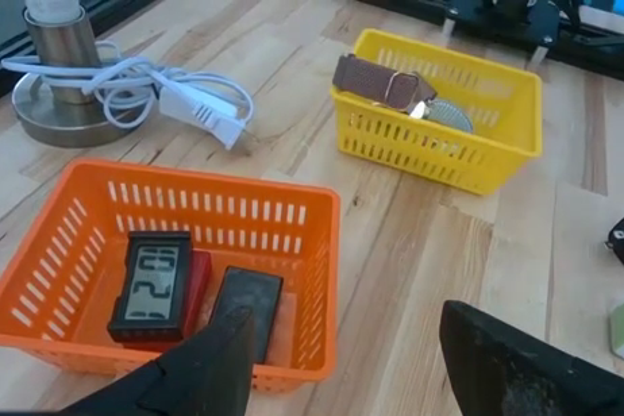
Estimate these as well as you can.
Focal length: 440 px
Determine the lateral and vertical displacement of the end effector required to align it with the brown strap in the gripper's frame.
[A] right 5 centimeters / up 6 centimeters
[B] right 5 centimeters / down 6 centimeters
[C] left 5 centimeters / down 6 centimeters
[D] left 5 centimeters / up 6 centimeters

[A] right 5 centimeters / up 6 centimeters

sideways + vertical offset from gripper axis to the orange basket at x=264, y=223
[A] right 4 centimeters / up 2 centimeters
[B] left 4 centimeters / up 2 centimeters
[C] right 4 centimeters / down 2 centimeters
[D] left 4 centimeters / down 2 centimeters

[D] left 4 centimeters / down 2 centimeters

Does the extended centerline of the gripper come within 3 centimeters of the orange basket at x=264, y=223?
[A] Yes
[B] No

[B] No

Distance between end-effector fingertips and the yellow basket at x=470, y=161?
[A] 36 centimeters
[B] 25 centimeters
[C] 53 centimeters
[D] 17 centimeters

[B] 25 centimeters

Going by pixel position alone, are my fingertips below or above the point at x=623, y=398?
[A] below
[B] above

[B] above

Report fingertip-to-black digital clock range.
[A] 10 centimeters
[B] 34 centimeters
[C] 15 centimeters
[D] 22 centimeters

[C] 15 centimeters

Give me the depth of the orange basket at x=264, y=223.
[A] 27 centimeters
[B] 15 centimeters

[A] 27 centimeters

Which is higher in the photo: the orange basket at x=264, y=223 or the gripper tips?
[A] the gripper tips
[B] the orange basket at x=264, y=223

[B] the orange basket at x=264, y=223

